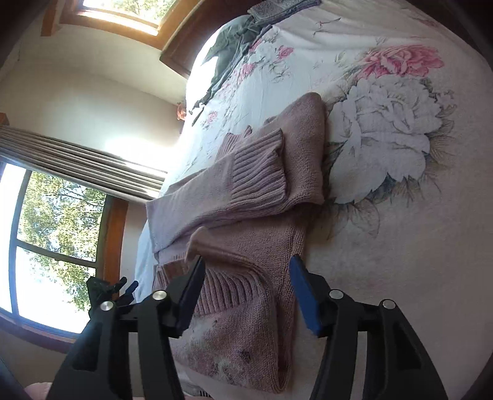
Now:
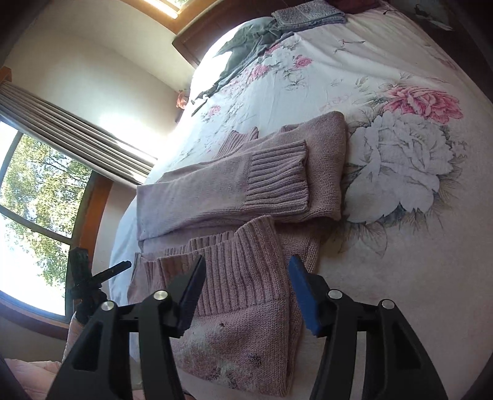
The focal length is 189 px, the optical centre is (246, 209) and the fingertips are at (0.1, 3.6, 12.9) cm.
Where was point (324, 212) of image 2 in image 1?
[302, 197]
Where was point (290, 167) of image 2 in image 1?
[266, 159]
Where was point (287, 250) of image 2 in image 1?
[273, 241]
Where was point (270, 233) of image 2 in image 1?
[256, 228]
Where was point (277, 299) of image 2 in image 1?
[261, 293]
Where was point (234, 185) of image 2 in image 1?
[221, 186]
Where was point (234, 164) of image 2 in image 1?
[221, 166]
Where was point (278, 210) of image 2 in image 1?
[260, 203]
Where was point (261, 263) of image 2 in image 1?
[248, 259]
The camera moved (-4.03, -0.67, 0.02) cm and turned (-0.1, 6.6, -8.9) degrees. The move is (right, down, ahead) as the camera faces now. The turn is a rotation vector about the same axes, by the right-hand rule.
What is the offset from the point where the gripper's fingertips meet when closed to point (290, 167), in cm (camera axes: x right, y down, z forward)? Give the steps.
In image 1: (266, 159)
Lens distortion: small
Without the rotation = (266, 159) rotated by (0.1, -6.6, 8.9) degrees = (252, 161)
Parallax in x = 252 − 290 = -38 px
Pixels from centre = 252 − 246 = 6 px
Depth = (focal length × move right − pixels from centre × move ahead) / parallax = (189 × (-4.03) − 6 × 0.02) / (-38) = (-761.67 − 0.12) / (-38) = -761.79 / (-38) = 20.0 cm
Right of the camera ≈ 4.9 cm
Down from the camera ≈ -4.6 cm
Offset = (right, down, depth) − fingertips = (4.9, -4.6, 20.0) − (0.1, 3.6, 12.9) = (4.8, -8.2, 7.1) cm
Is that point where the fingertips would close? no
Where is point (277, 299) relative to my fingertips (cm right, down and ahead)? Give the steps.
In image 1: (261, 293)
Lens distortion: small
Without the rotation = (261, 293) rotated by (0.1, -6.6, 8.9) degrees = (226, 292)
Parallax in x = 226 − 277 = -51 px
Pixels from centre = 226 − 246 = -20 px
Depth = (focal length × move right − pixels from centre × move ahead) / parallax = (189 × (-4.03) − (-20) × 0.02) / (-51) = (-761.67 − (-0.4)) / (-51) = -761.27 / (-51) = 14.9 cm
Right of the camera ≈ 2.7 cm
Down from the camera ≈ 7.8 cm
Offset = (right, down, depth) − fingertips = (2.7, 7.8, 14.9) − (0.1, 3.6, 12.9) = (2.6, 4.2, 2.0) cm
Is that point where the fingertips would close? no
